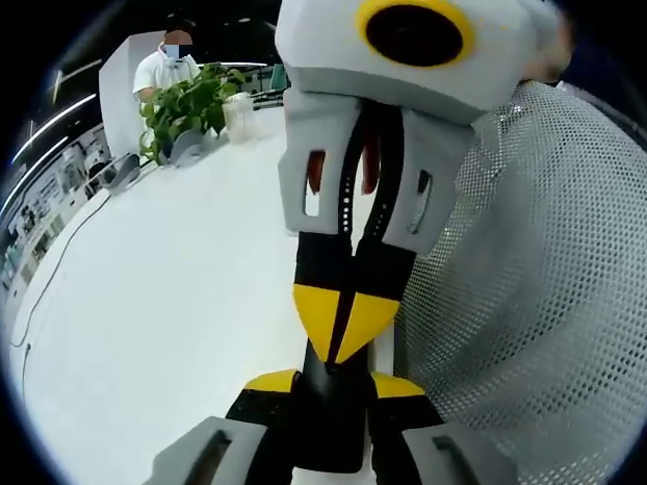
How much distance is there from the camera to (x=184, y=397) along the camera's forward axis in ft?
0.33

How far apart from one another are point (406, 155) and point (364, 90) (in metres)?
0.03

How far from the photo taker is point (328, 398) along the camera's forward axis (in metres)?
0.10

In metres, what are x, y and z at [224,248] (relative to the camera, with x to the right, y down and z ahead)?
(-0.103, 0.004, 0.211)

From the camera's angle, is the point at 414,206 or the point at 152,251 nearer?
the point at 414,206

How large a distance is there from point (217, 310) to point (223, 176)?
288 mm

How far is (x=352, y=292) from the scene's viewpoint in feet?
0.36

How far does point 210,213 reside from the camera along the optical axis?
0.871 feet

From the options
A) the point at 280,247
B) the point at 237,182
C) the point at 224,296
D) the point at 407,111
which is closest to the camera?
the point at 407,111

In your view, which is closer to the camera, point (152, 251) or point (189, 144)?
point (152, 251)

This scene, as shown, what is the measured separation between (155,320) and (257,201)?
0.19 meters

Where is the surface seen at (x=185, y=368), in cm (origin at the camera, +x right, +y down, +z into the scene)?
(-10.1, 8.6, 11.6)

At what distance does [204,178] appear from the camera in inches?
14.45

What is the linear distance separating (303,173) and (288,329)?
0.339ft

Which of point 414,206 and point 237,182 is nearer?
point 414,206

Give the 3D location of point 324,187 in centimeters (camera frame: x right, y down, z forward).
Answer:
(0.0, -2.5, 9.8)

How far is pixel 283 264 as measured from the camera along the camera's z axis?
0.19 m

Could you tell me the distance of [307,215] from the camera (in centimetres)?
10.2

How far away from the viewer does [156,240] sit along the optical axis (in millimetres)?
231

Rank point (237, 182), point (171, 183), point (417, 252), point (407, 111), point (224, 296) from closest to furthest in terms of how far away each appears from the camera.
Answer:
point (407, 111) → point (417, 252) → point (224, 296) → point (237, 182) → point (171, 183)

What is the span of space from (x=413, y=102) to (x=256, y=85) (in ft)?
23.93

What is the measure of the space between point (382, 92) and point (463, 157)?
0.05 m

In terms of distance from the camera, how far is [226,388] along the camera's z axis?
10.8cm
